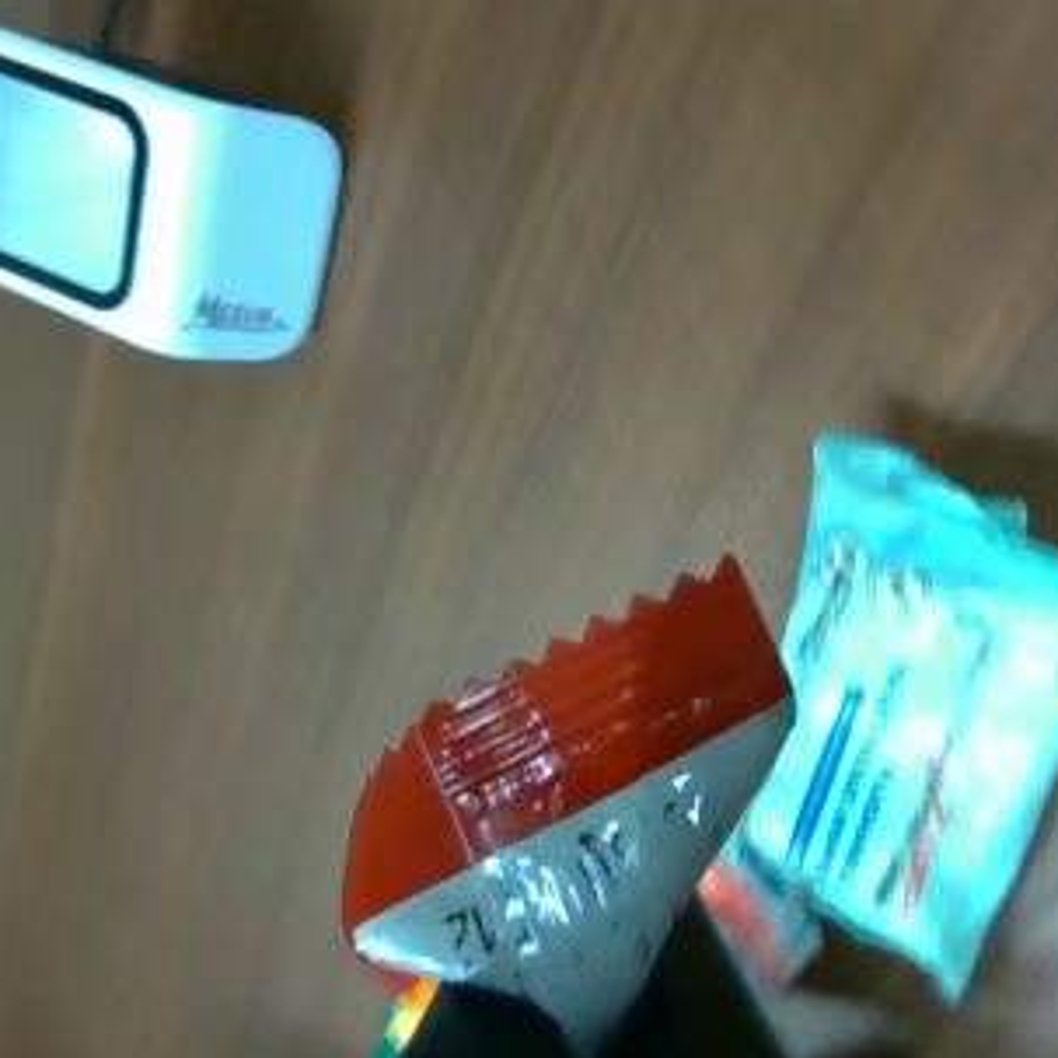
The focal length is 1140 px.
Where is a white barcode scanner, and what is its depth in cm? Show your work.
Location: (137, 193)
Opposite edges: (92, 325), (164, 84)
Apparent span = sqrt((164 - 92)**2 + (325 - 84)**2) = 252 px
Actual span ~ 8.9 cm
Depth = focal length * actual span / apparent span = 1140 * 8.9 / 252 = 40.3 cm
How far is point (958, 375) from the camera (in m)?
0.273
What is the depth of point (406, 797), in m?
0.078
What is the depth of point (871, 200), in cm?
28.2
